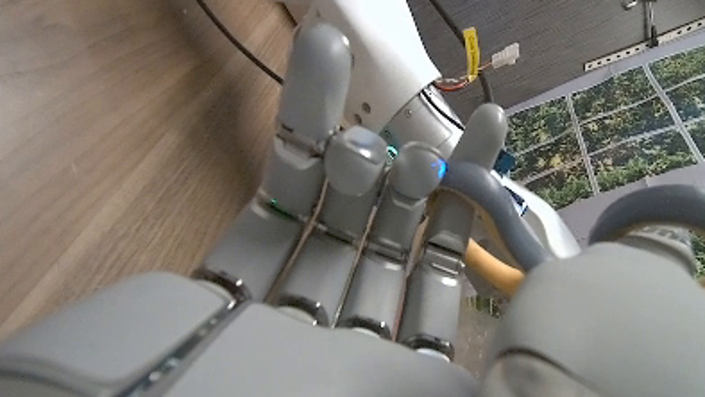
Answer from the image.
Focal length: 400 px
Which one is more in the foreground, the spot at pixel [40, 151] or the spot at pixel [566, 152]? Answer in a sentence.
Answer: Of the spot at pixel [40, 151] and the spot at pixel [566, 152], the lower depth value goes to the spot at pixel [40, 151].
Hey, which is nearer the camera, the spot at pixel [179, 102] or the spot at pixel [700, 63]? Answer in a sentence.
Answer: Looking at the spot at pixel [179, 102] and the spot at pixel [700, 63], what sits nearer the lens is the spot at pixel [179, 102].
camera to the spot at pixel [630, 52] distance pls
[metres] Answer in a sentence.
Answer: The range from the camera to the spot at pixel [630, 52] is 1.82 m.
Next, the distance between the spot at pixel [700, 63] and the spot at pixel [693, 149]. [metres] Answer in a sentence.
Answer: Going straight from the spot at pixel [700, 63] to the spot at pixel [693, 149] covers 0.29 m.
How much distance separates the camera from the spot at pixel [151, 15] (metres)? Tell me briefly.
Answer: The depth of the spot at pixel [151, 15] is 0.32 m.
Tell me how far into the scene the spot at pixel [693, 149] sits, measured from the camera. [metres] Answer in a sentence.
Answer: The distance from the camera to the spot at pixel [693, 149] is 0.70 m.
